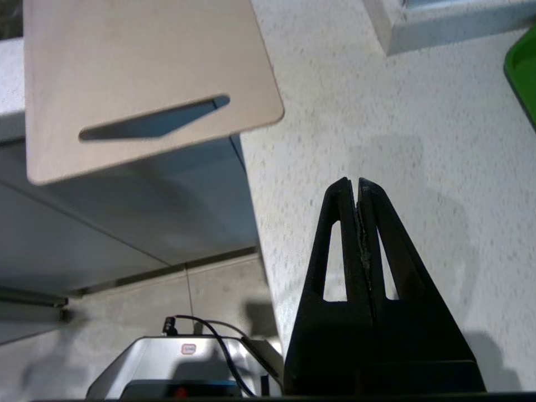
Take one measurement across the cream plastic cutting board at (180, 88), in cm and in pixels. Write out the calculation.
Real size ≈ 26.8 cm
Edges: (25, 92), (276, 87)
Size in the image = √((276 - 25)² + (92 - 87)²) = 251 px
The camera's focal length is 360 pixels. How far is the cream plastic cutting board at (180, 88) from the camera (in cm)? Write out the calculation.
Distance = focal length · real size / size in the image = 360 · 26.8 / 251 = 38.4 cm
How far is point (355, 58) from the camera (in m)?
0.39
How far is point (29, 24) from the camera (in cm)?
40.6
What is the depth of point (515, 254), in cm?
31.1
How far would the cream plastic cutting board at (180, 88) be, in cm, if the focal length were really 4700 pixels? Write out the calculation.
Distance = focal length · real size / size in the image = 4700 · 26.8 / 251 = 501.8 cm
